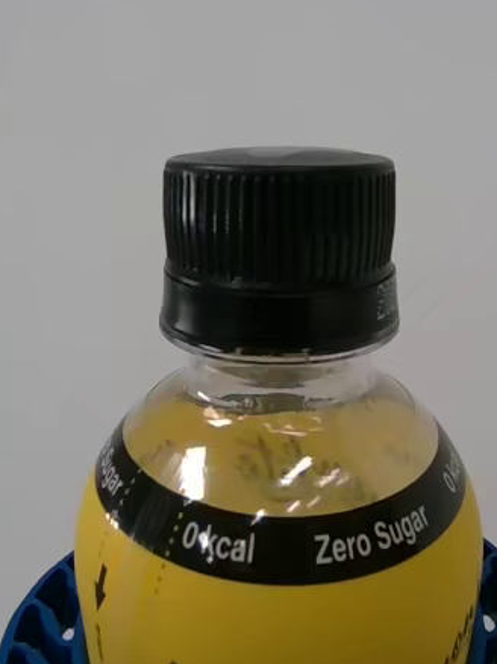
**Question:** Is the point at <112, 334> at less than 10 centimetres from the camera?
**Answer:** no

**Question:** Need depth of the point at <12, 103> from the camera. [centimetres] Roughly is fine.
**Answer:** 39 centimetres

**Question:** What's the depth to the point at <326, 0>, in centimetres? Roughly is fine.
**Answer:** 35 centimetres

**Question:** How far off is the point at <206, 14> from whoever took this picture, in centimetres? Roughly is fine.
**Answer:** 36 centimetres

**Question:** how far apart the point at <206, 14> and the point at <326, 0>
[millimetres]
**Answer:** 73 millimetres

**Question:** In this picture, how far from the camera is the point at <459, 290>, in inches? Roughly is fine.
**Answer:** 13 inches

